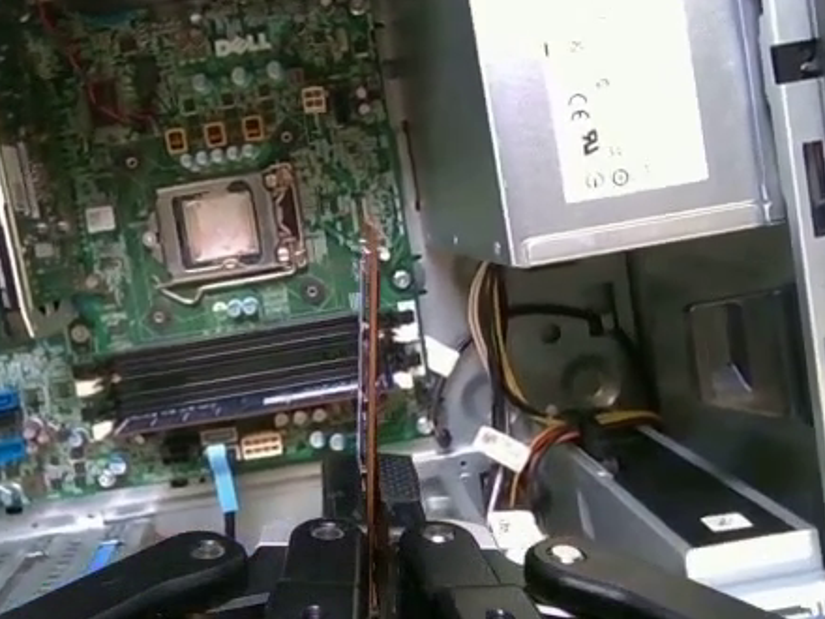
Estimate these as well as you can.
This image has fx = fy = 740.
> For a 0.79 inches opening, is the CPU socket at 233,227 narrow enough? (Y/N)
N
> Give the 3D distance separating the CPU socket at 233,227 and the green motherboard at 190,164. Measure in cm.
4 centimeters
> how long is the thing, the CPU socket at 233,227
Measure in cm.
7 centimeters
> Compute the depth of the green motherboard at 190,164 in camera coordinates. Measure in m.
0.35 meters
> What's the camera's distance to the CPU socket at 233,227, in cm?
35 centimeters
